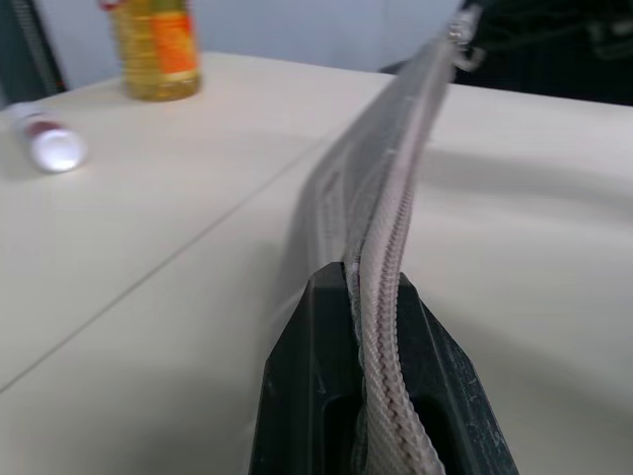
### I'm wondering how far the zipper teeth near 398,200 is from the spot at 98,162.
38.3 centimetres

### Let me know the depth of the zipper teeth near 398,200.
7.7 centimetres

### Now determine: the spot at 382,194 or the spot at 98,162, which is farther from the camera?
the spot at 98,162

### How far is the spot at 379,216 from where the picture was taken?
7.5 centimetres

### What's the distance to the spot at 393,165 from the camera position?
8.4 centimetres

